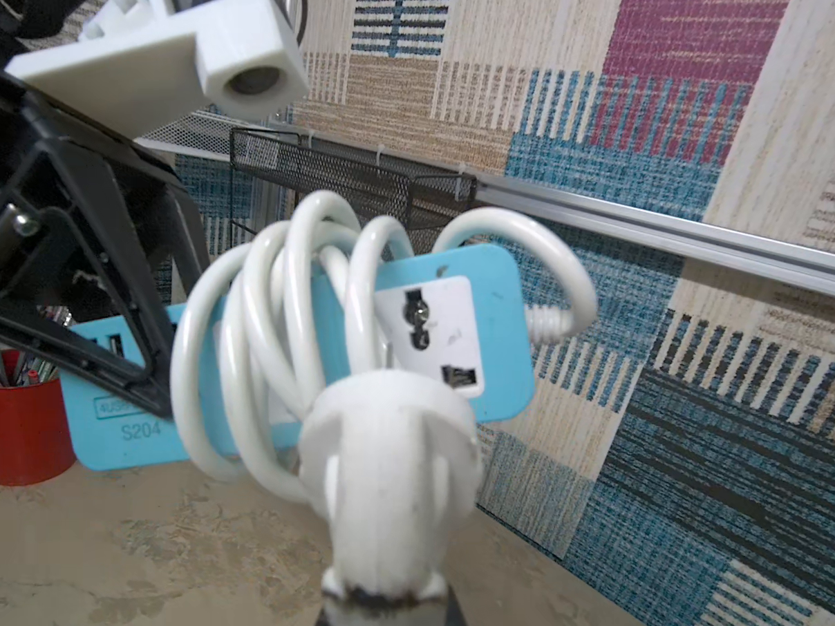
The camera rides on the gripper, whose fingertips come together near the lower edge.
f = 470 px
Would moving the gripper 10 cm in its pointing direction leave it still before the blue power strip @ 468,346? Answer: no
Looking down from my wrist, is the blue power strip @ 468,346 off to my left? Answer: no
